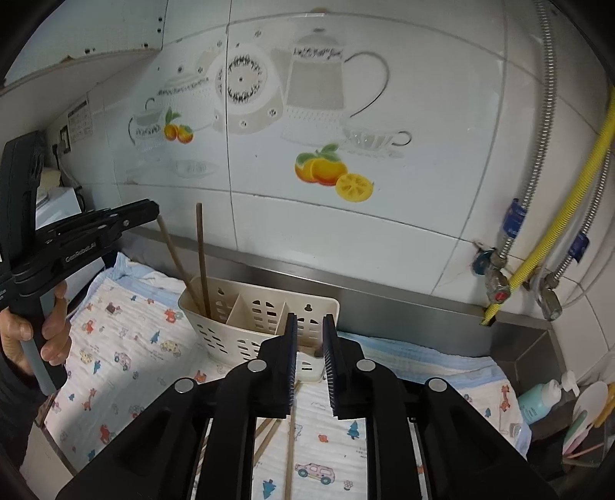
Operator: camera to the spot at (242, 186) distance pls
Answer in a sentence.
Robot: From the viewpoint of this photo, the spot at (242, 186) is 31.7 centimeters away.
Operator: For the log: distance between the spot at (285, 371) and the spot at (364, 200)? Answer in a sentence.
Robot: The actual distance between the spot at (285, 371) and the spot at (364, 200) is close to 24.8 centimeters.
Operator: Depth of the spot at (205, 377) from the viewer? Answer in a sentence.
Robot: The spot at (205, 377) has a depth from the camera of 32.3 centimeters.
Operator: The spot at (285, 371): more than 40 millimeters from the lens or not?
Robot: yes
